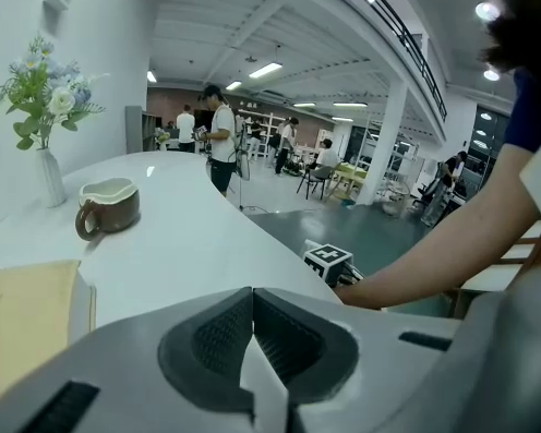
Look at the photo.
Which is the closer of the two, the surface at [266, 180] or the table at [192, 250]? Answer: It's the table at [192, 250].
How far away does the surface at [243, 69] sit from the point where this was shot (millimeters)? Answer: Roughly 3136 millimeters.
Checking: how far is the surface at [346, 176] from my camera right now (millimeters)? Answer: It's about 3190 millimeters away.
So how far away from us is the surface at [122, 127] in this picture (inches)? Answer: Looks like 33 inches.
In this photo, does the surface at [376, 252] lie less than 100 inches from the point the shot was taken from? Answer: yes
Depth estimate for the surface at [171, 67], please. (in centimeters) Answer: It's about 279 centimeters away.
